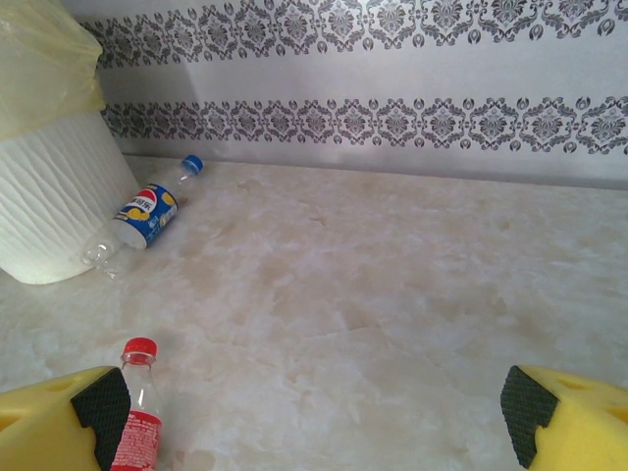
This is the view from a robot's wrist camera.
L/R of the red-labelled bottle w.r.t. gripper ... left
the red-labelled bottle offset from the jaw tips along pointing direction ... 12.1 centimeters
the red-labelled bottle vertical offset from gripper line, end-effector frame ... down: 20.1 centimeters
